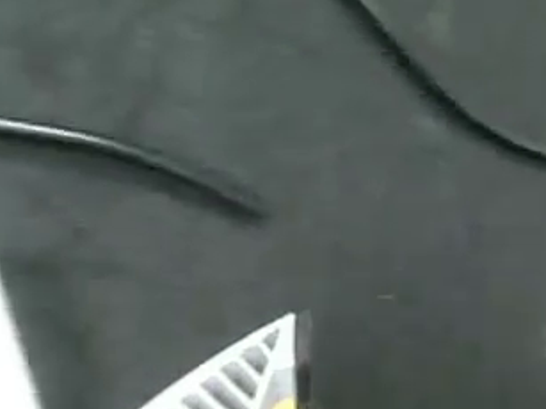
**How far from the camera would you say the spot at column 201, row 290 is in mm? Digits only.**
177

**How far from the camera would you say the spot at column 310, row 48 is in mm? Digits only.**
206

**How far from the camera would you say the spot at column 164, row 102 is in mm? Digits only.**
187

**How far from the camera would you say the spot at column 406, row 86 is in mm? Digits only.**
214

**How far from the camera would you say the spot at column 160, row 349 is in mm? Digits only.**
171

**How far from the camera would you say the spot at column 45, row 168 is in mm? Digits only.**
173

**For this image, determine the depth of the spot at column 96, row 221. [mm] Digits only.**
174

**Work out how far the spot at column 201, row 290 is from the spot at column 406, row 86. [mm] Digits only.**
81

